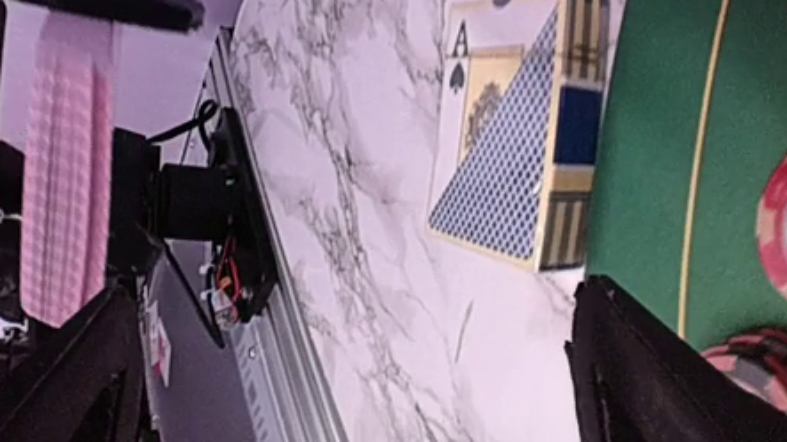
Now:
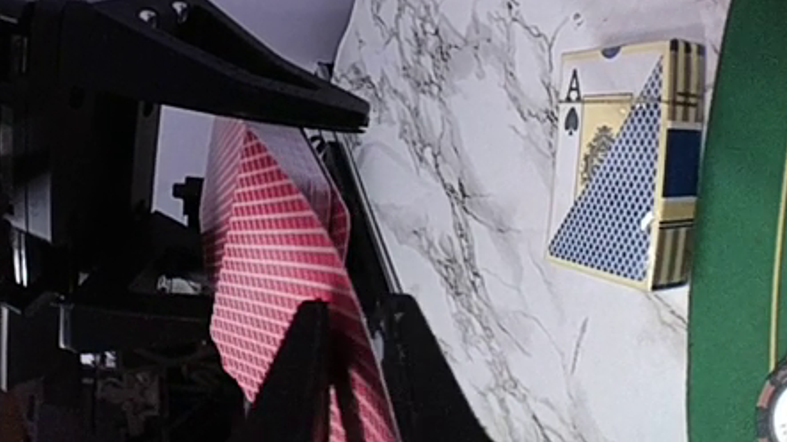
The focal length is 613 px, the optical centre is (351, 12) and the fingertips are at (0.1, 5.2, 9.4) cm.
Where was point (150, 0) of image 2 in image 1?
out of view
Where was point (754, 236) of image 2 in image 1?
[660, 213]
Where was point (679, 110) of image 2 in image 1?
[576, 66]
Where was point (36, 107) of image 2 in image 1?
out of view
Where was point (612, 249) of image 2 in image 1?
[496, 222]
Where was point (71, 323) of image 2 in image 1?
out of view
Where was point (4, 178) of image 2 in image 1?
out of view
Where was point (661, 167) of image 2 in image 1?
[553, 130]
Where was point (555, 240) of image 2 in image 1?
[435, 211]
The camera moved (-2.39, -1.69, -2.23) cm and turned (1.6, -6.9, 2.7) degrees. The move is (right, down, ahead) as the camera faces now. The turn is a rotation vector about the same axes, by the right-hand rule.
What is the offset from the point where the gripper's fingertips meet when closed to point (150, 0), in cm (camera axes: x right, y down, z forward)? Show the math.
In image 1: out of view, so can't triangulate
Depth ≈ 16.3 cm
Right of the camera ≈ -5.6 cm
Down from the camera ≈ -0.3 cm
From the fingertips = (right, down, depth) − fingertips = (-5.6, -0.3, 16.3) − (0.1, 5.2, 9.4) = (-5.7, -5.5, 6.9) cm
Would closing now pinch that exact spot? no
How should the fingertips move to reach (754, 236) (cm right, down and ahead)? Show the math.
In image 1: (660, 213)
Lens distortion: too large to triangulate
Depth ≈ 16.2 cm
Right of the camera ≈ 13.2 cm
Down from the camera ≈ 7.4 cm
From the fingertips = (right, down, depth) − fingertips = (13.2, 7.4, 16.2) − (0.1, 5.2, 9.4) = (13.1, 2.2, 6.8) cm
Would closing now pinch that exact spot? no
